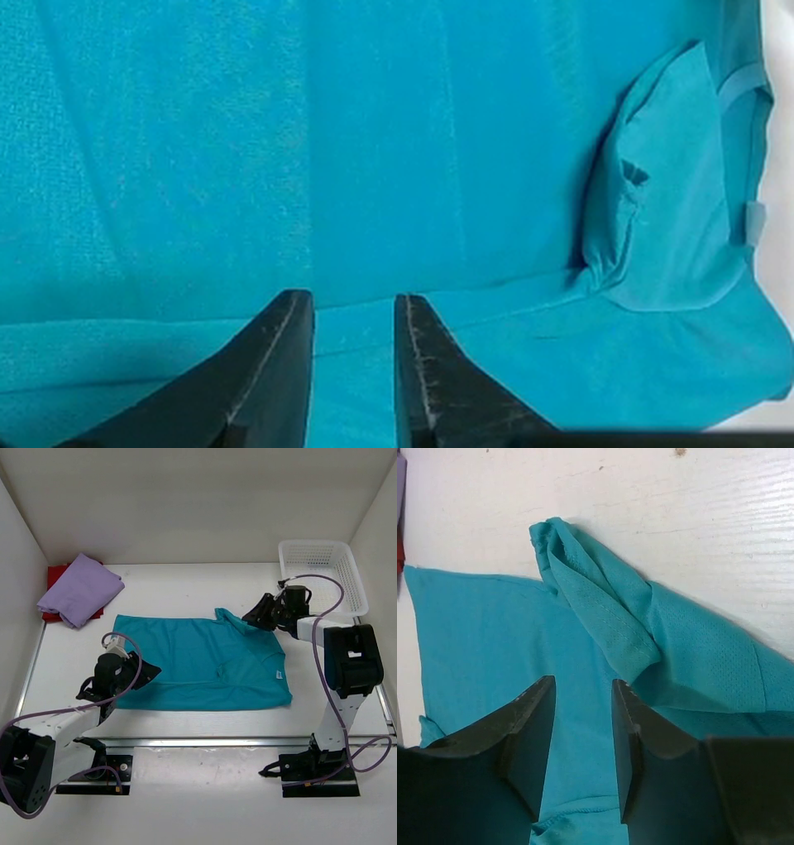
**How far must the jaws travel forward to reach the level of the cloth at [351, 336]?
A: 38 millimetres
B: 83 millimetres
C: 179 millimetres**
A

